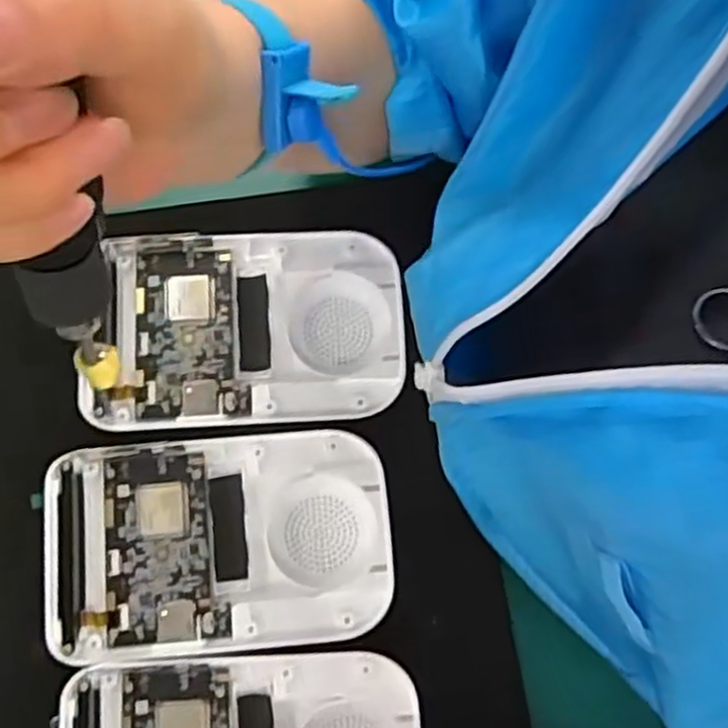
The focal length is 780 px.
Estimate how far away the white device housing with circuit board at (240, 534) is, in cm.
36.1
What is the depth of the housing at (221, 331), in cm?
39.1
